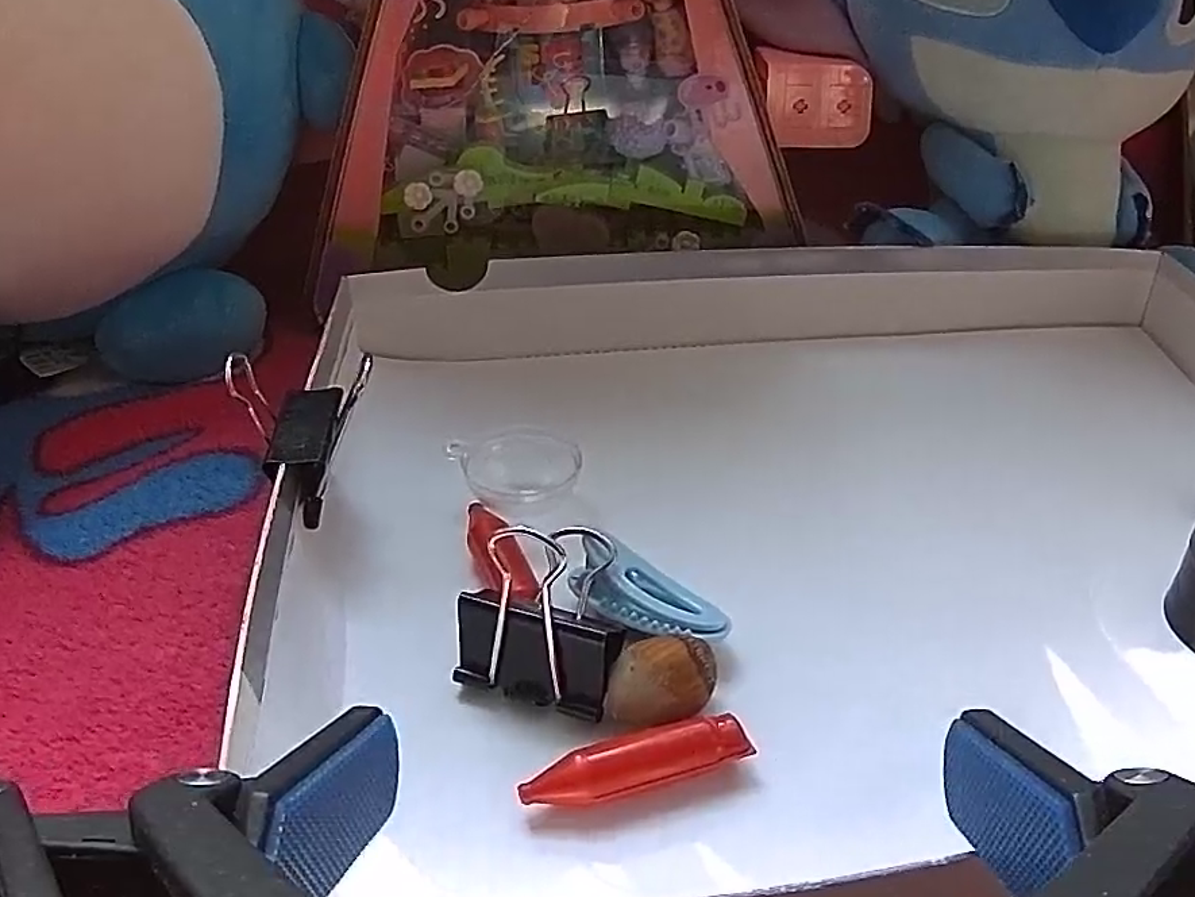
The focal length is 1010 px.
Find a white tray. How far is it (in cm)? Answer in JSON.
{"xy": [818, 381], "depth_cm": 31.7}
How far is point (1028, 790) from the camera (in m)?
0.113
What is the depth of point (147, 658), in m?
0.210
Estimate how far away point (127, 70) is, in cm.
25.2
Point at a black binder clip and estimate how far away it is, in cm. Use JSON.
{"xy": [529, 641], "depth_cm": 20.1}
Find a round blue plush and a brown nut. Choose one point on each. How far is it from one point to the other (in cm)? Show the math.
Round blue plush: at (7, 84), depth ≈ 23.3 cm
Brown nut: at (665, 681), depth ≈ 19.3 cm
Difference in the image plane ≈ 24.9 cm
Depth difference = 23.3 - 19.3 = 4.0 cm
Total distance = √(difference in the image plane² + depth difference²) = √(24.9² + 4.0²) = 25.2 cm
